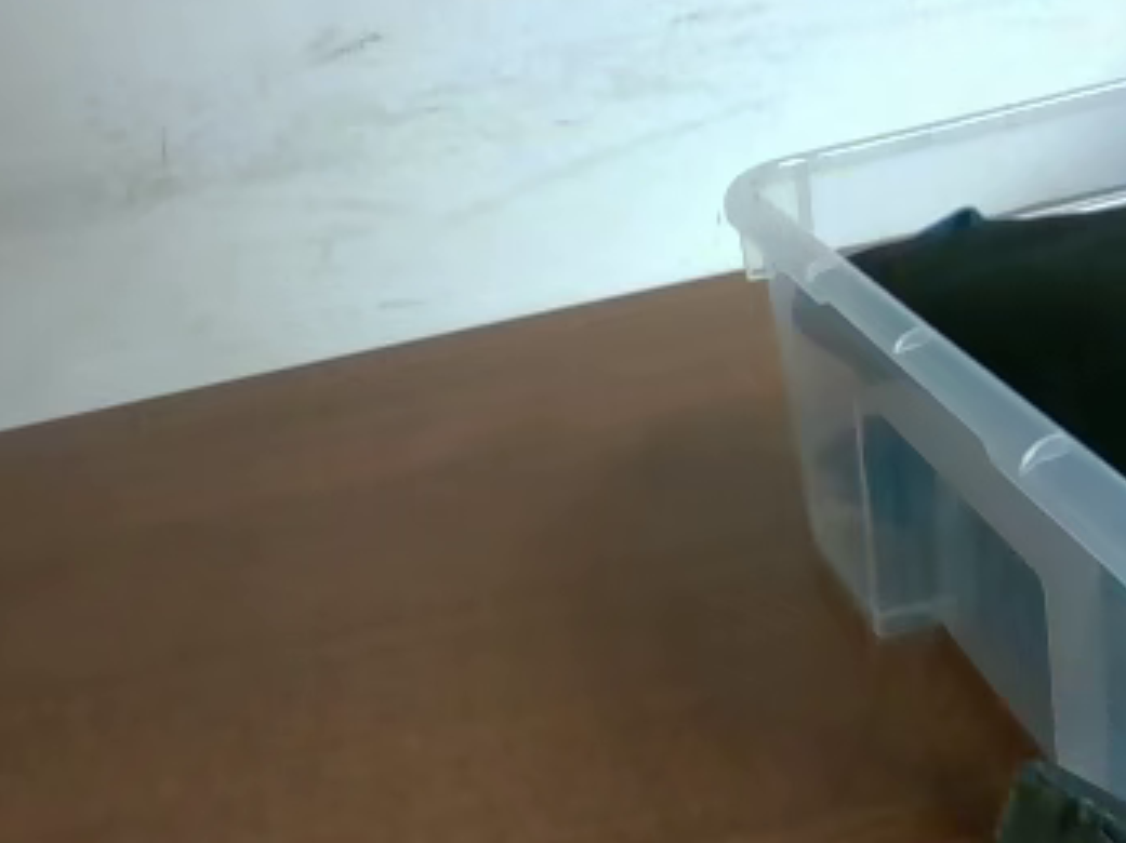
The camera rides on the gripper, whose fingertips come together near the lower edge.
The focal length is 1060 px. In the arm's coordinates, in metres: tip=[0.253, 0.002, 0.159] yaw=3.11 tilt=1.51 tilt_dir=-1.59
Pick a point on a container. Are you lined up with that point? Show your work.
Container: at (978, 436)
Spot straight below the gripper: below the image
Offset right in the image ≈ 0.088 m
Offset up in the image ≈ 0.110 m
Image right, in the arm's axes = (cos(yaw), sin(yaw)) = (cos(3.11), sin(3.11)) = (-1.000, 0.032)
Image up, in the arm's axes = (-sin(yaw), cos(yaw)) = (-0.032, -1.000)
Move = offset right × image right + offset up × image up = 0.088 × (-1.000, 0.032) + 0.110 × (-0.032, -1.000) = (-0.092, -0.107) m
Target = tip + move = (0.253, 0.002) + (-0.092, -0.107) = (0.161, -0.105) m
Length of the move = √((-0.092)² + (-0.107)²) = 0.141 m
Lined up (within 0.02 m)? 0.141 ≥ 0.02, so no
